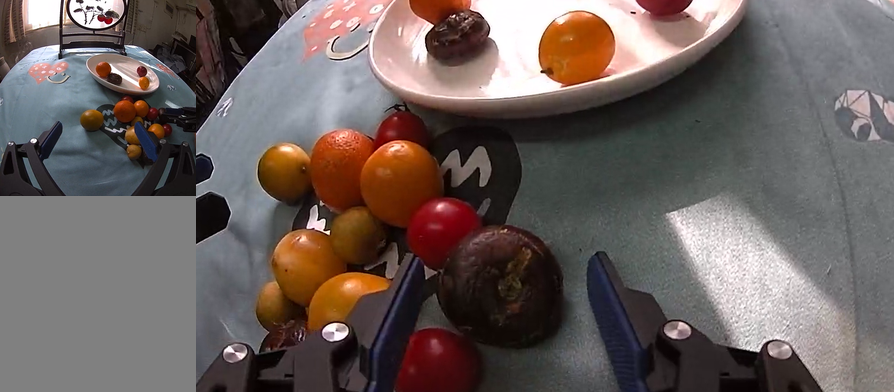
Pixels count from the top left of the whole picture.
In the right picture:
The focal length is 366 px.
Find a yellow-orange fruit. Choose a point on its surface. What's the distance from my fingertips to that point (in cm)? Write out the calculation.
Where the fingertips would meet: at (511, 268), depth ≈ 12.9 cm
Yellow-orange fruit: at (576, 46), depth ≈ 15.6 cm
Forward = object depth - fingertip depth = 15.6 - 12.9 = 2.7 cm
Right of the fingertips ≈ 3.0 cm
Down from the fingertips ≈ -9.1 cm
Straight-line distance = sqrt(forward^2 + right^2 + down^2) = sqrt(2.7^2 + 3.0^2 + (-9.1)^2) = 10.0 cm
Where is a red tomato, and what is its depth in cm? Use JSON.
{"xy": [437, 368], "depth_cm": 10.2}
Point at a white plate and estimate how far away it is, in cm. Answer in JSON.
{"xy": [720, 31], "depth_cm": 13.1}
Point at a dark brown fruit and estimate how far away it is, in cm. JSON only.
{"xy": [501, 285], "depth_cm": 11.0}
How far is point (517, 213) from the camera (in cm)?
15.0
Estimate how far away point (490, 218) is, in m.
0.154
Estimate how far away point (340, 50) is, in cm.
32.7
